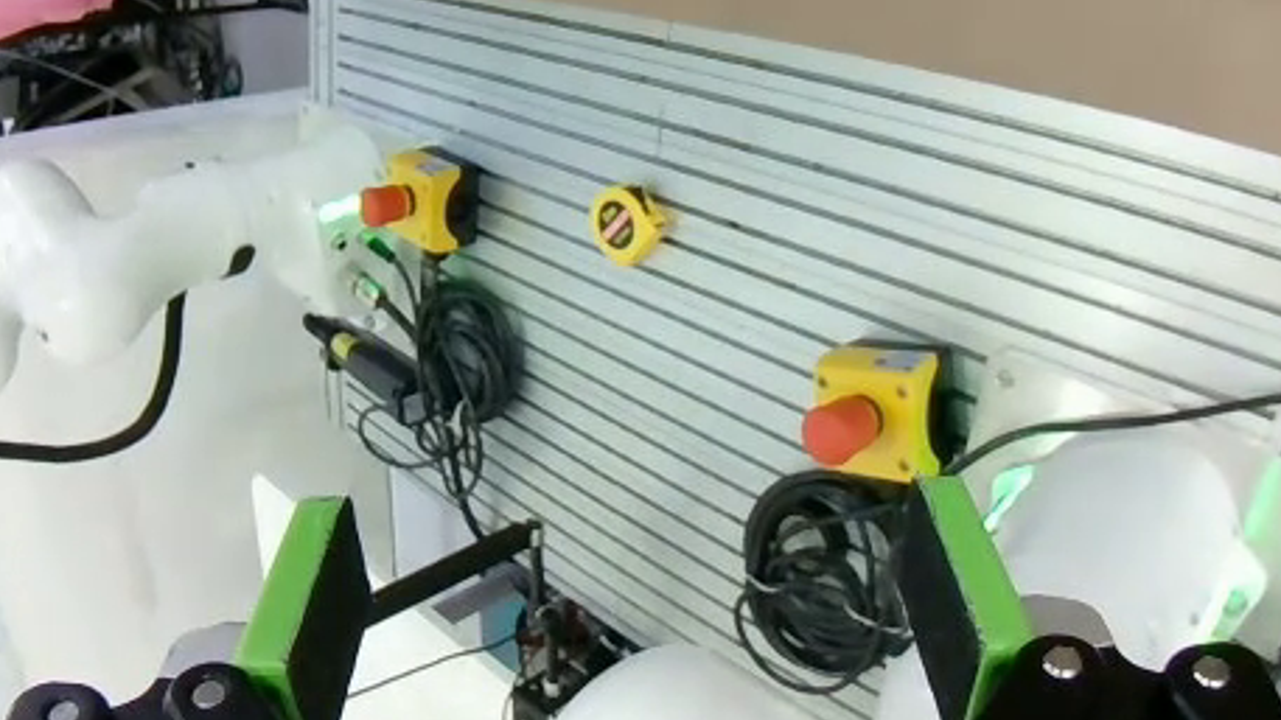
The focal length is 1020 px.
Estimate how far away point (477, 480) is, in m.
1.050
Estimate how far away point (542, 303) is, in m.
0.915
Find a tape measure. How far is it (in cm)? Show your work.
Position in the image: (626, 214)
Edge pixels: (599, 196), (652, 250)
Apparent span = sqrt((652 - 599)^2 + (250 - 196)^2) = 76 px
True span: about 6.2 cm
Distance = focal length * true span / apparent span = 1020 * 6.2 / 76 = 83.2 cm
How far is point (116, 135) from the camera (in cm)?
193.9
